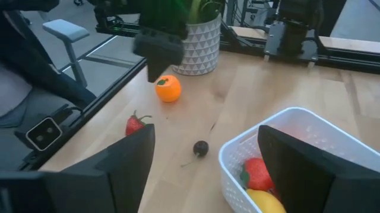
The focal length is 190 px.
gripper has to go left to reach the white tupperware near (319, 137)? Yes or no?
no
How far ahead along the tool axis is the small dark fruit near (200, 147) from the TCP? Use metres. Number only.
0.160
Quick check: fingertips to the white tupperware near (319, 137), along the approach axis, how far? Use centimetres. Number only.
12.4
